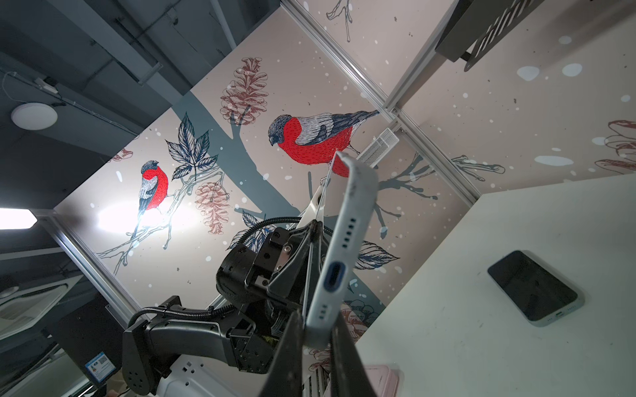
> What's the camera's distance to point <51, 65>?
78.7 inches
> What's the camera's distance to point <107, 253>?
28.0 inches
> What's the camera's distance to point <421, 252>?
30.1 inches
> What's the camera's distance to point <484, 123>?
22.5 inches
> What's the camera's distance to point <99, 247>?
28.0 inches
> What's the camera's distance to point <501, 14>?
10.6 inches
